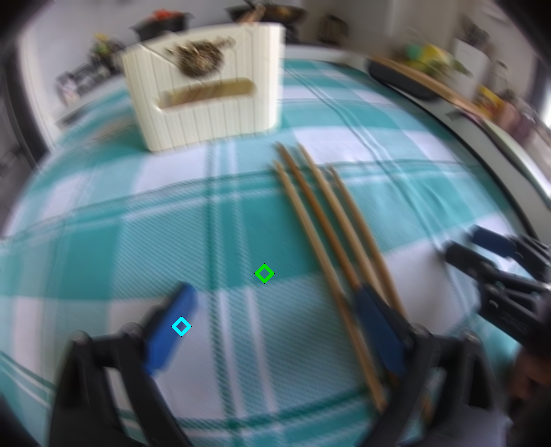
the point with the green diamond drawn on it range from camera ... 127 mm
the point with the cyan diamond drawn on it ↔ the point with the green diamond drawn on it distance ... 58 mm
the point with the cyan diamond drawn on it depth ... 90 mm
